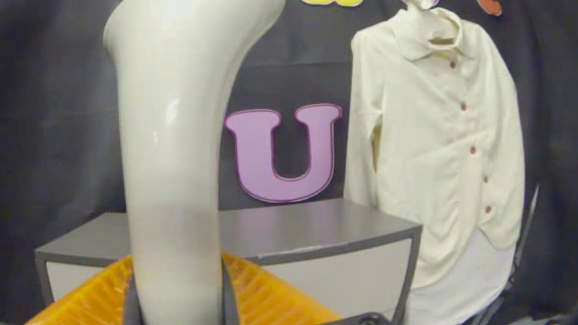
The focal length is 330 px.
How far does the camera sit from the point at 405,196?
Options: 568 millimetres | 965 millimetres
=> 568 millimetres
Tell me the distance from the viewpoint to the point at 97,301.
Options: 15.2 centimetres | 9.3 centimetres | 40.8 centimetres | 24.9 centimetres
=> 9.3 centimetres
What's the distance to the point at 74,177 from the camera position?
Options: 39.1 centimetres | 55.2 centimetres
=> 55.2 centimetres
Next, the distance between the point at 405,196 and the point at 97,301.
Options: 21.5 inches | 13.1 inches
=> 21.5 inches
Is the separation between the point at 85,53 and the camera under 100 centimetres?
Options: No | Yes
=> Yes
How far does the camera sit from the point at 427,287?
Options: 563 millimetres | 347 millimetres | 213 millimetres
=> 563 millimetres
